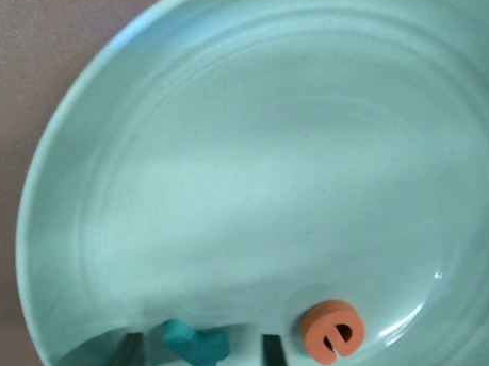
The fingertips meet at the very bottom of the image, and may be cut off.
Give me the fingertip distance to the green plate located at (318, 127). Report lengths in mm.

99 millimetres

